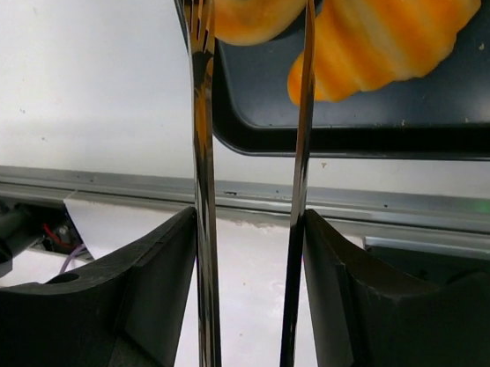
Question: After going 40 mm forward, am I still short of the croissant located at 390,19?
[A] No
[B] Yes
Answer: B

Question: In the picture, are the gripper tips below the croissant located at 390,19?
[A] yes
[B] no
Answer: A

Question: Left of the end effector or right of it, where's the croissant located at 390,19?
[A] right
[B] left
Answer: A

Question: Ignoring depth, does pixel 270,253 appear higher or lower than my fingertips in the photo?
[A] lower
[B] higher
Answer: A

